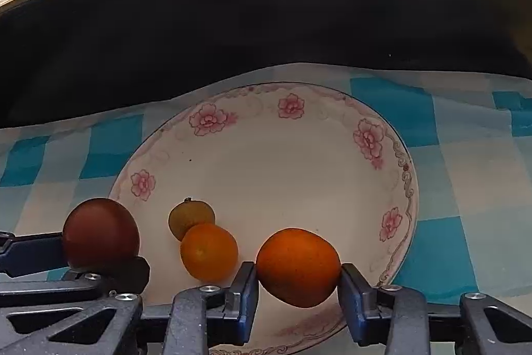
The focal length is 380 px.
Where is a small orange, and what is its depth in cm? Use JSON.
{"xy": [207, 247], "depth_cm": 17.8}
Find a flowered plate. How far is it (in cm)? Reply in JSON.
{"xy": [276, 156], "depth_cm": 24.2}
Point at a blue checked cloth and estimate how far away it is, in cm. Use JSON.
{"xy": [517, 224], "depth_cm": 19.3}
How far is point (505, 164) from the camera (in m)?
0.217
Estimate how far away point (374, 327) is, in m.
0.091
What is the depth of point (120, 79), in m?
0.280
